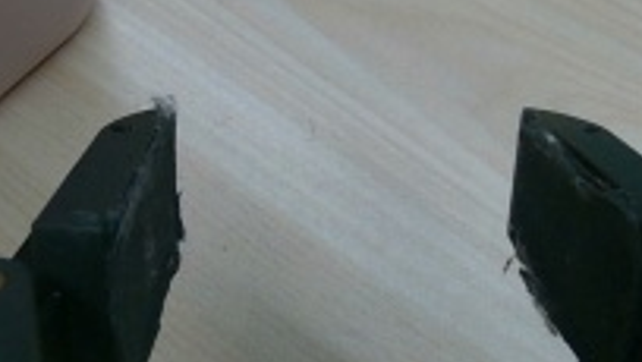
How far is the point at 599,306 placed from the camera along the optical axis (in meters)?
0.082

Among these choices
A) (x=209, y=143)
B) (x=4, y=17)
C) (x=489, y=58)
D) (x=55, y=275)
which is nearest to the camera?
(x=55, y=275)

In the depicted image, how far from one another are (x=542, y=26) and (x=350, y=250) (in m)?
0.087

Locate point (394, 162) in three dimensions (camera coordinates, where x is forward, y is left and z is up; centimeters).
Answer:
(16.3, -1.7, 0.5)

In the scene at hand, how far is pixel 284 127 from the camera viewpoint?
16.2 cm

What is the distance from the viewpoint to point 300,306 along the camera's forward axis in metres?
0.144

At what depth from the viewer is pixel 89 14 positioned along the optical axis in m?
0.166

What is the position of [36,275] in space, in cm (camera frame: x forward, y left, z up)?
(7.1, 3.0, -1.0)

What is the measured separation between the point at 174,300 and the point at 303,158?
43mm

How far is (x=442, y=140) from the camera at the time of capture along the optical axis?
167mm

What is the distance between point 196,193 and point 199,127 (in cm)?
1.7

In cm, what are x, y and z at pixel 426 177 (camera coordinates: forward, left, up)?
(16.2, -2.4, 0.1)

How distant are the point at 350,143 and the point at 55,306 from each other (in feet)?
0.330

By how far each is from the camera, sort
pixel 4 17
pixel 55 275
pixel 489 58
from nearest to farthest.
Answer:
pixel 55 275 < pixel 4 17 < pixel 489 58

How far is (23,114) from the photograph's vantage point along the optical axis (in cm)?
15.3

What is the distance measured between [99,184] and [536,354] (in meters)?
0.105

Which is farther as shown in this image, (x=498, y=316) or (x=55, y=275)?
(x=498, y=316)

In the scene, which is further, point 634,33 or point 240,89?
point 634,33

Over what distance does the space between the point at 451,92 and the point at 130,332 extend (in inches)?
4.60

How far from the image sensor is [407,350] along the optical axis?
0.474 ft

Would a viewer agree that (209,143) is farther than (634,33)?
No

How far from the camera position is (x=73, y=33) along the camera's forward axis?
0.160 meters

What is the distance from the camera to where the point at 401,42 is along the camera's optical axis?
178 mm
